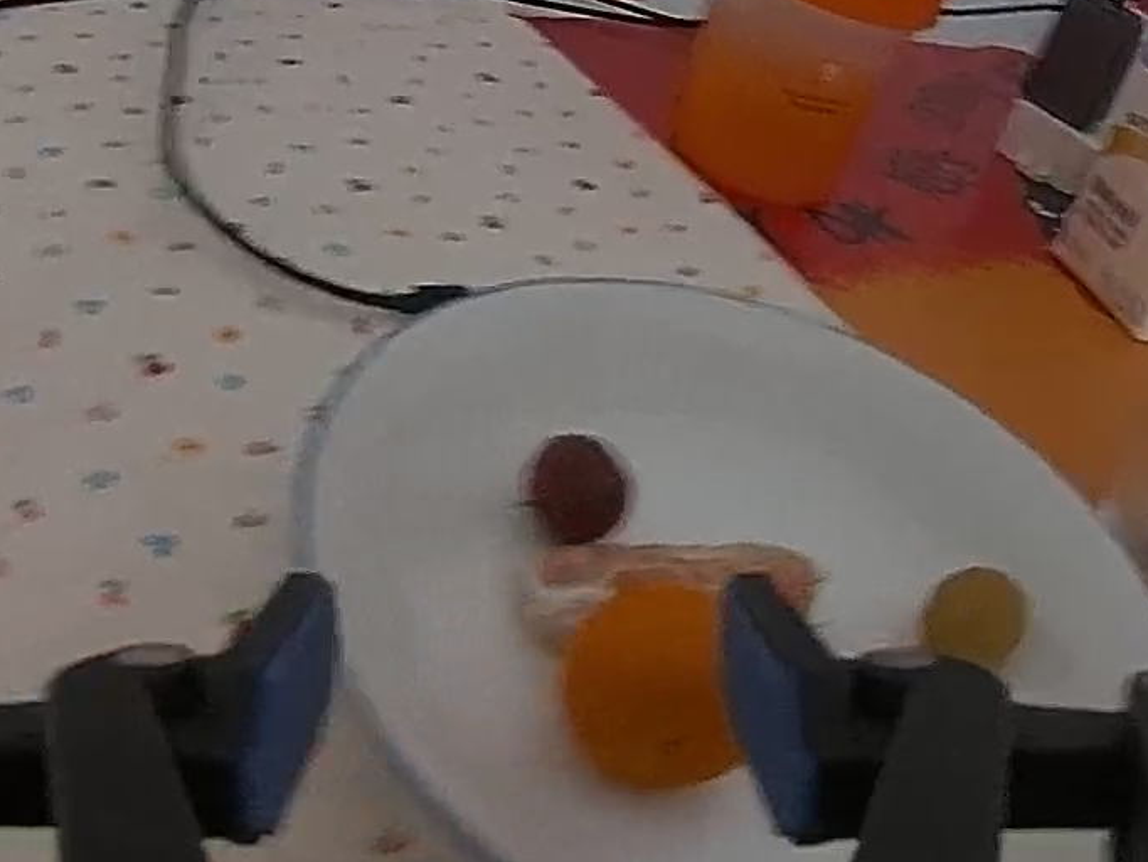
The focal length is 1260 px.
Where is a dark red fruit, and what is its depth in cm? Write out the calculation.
Position in the image: (579, 484)
Edge pixels: (576, 435), (576, 548)
Size in pixels = 548 - 435 = 113 px
Actual size ≈ 2.6 cm
Depth = focal length · actual size / size in pixels = 1260 · 2.6 / 113 = 29.0 cm
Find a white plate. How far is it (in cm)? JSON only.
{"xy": [768, 366], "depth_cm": 33.5}
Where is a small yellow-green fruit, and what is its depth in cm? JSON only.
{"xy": [972, 610], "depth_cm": 27.8}
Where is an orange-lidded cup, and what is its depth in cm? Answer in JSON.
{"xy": [800, 68], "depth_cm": 46.8}
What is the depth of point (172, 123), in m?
0.389
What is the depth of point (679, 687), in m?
0.221
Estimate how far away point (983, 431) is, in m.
0.322
